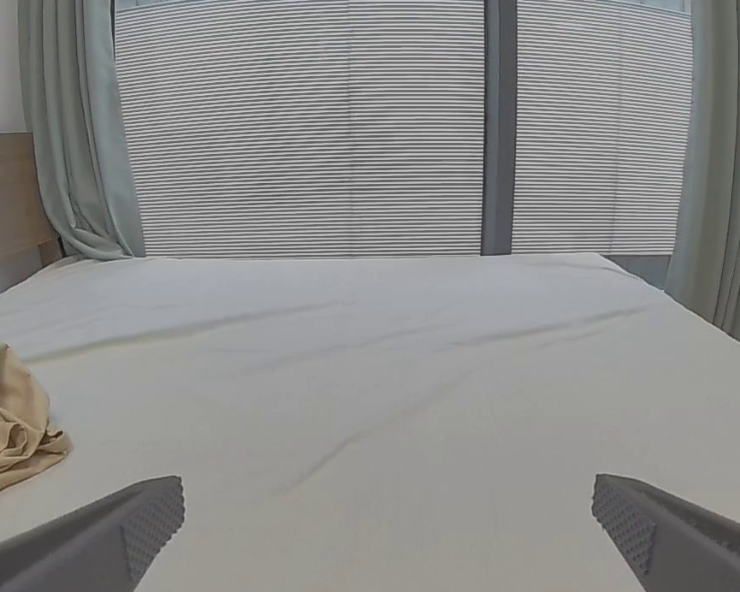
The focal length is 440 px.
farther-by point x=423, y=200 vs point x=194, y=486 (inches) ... 42.0
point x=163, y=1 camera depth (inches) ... 51.4
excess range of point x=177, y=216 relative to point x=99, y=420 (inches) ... 37.5
